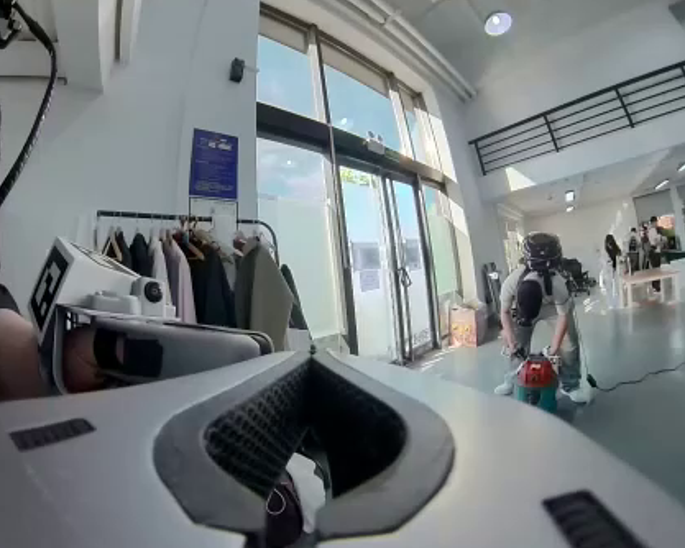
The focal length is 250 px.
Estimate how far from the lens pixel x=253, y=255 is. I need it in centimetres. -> 107.9 cm
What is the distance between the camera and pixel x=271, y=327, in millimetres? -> 1054 mm
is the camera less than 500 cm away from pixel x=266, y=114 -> Yes
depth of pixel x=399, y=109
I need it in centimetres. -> 347.5 cm
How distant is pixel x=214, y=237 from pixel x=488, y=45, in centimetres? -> 666.5 cm
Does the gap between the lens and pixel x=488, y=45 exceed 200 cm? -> Yes
